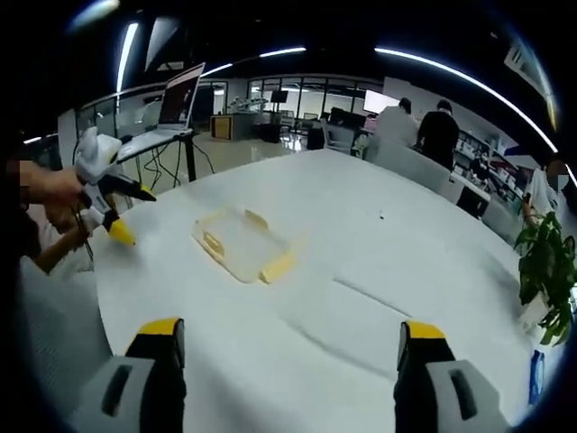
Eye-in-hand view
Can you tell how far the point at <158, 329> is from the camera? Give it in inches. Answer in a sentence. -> Measured from the camera, the point at <158, 329> is 2.9 inches away.
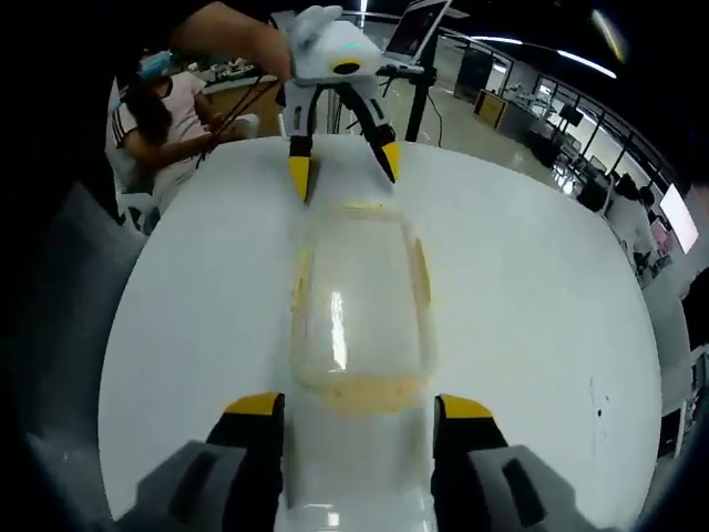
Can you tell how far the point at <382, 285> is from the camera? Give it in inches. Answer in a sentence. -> Measured from the camera, the point at <382, 285> is 8.0 inches away.
